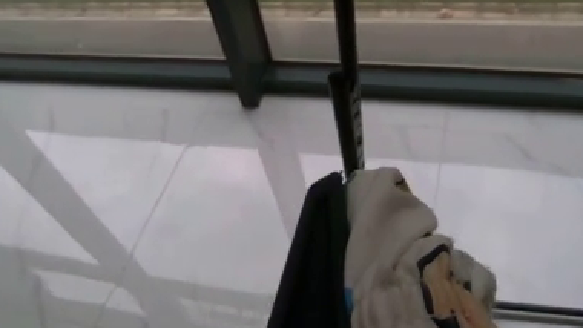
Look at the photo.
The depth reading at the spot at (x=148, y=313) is 4.1 ft.
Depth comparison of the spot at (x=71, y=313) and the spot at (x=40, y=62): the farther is the spot at (x=40, y=62).
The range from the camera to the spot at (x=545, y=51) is 4.6 ft.
